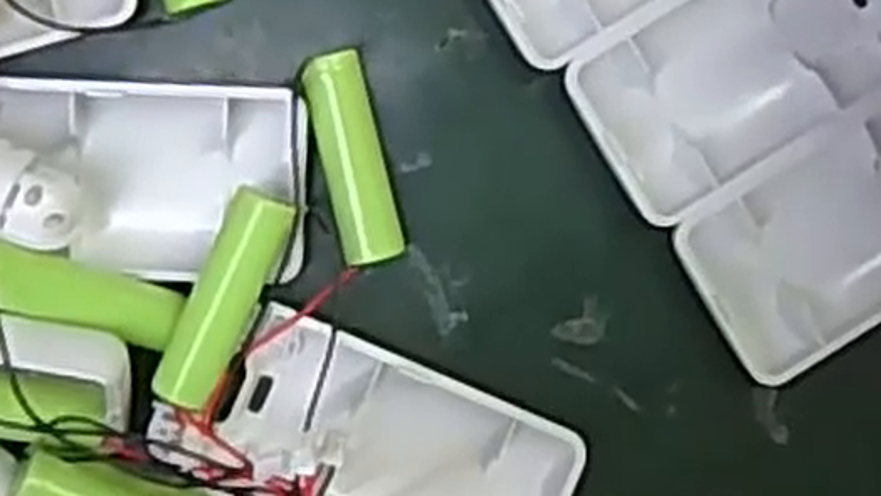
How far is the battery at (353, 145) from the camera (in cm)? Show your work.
Opposite edges: (325, 53), (378, 265)
Real span ≈ 5.2 cm
Span in pixels = √((378 - 325)² + (265 - 53)²) = 219 px
Focal length ≈ 1320 px
Depth = focal length · real span / span in pixels = 1320 · 5.2 / 219 = 31.3 cm
